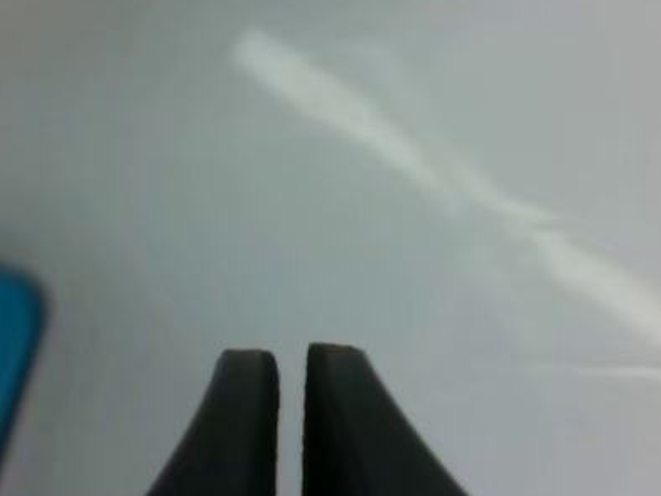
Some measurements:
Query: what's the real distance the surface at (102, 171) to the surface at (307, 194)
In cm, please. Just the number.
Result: 6
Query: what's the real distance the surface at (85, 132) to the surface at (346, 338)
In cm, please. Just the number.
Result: 9
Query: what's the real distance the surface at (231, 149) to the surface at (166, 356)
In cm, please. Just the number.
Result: 6
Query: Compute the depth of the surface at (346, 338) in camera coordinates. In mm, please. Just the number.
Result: 273
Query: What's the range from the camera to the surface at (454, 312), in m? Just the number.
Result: 0.28
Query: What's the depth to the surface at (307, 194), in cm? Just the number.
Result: 28
